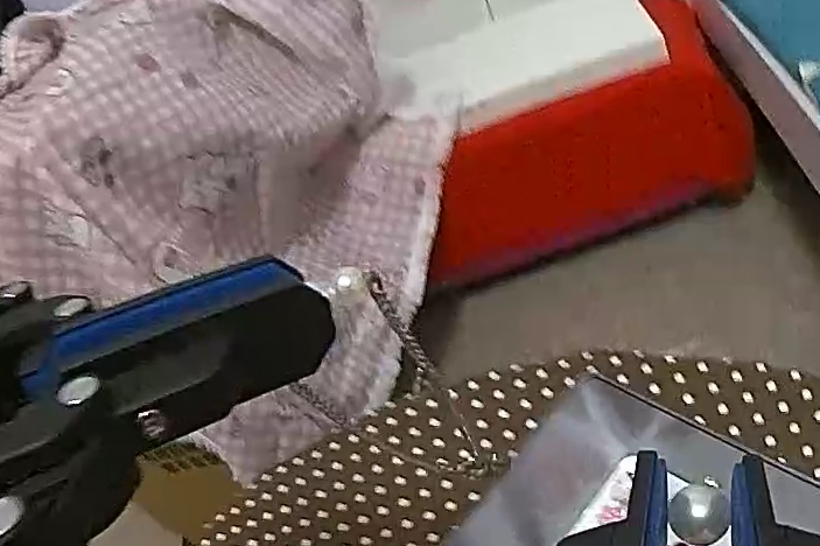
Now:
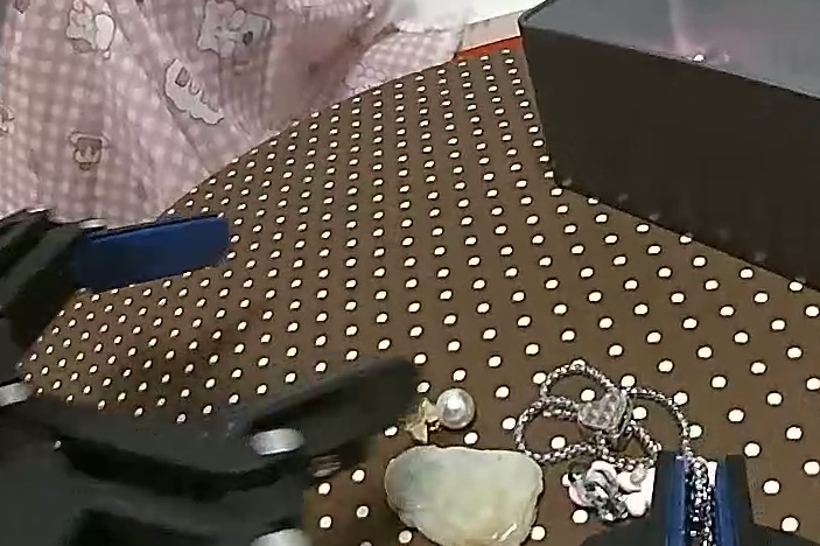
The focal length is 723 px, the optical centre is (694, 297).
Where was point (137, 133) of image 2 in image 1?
hidden
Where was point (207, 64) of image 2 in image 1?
[194, 221]
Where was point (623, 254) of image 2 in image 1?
out of view
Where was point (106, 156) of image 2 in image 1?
hidden
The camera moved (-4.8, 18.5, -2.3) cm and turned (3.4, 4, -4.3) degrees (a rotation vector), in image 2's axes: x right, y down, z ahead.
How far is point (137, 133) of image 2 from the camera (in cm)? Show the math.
In image 1: hidden, so can't triangulate
Depth by eye ≈ 57.9 cm
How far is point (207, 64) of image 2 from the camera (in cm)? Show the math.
In image 1: (194, 221)
Lens distortion: too large to triangulate
Depth by eye ≈ 69.0 cm
